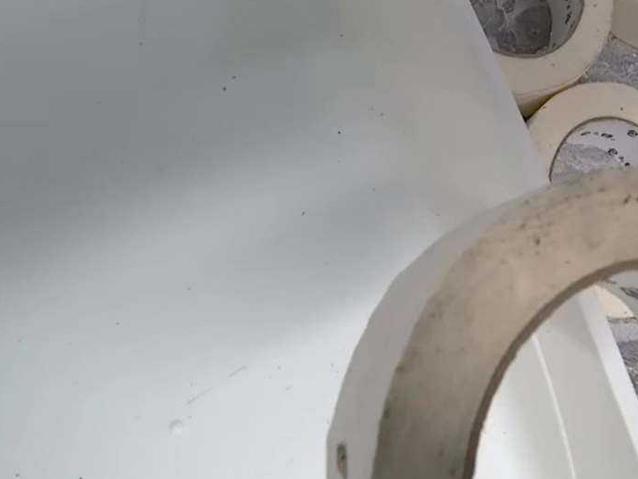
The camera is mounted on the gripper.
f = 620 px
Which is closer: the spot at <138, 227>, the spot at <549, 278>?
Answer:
spot at <549, 278>
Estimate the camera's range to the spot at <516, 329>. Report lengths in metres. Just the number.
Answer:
0.096
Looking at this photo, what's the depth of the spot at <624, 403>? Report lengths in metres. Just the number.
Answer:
0.219
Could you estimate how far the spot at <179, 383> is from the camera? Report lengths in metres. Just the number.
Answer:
0.297
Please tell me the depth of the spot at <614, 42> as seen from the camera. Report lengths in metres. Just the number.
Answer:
0.345
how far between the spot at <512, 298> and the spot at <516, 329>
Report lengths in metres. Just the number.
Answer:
0.005
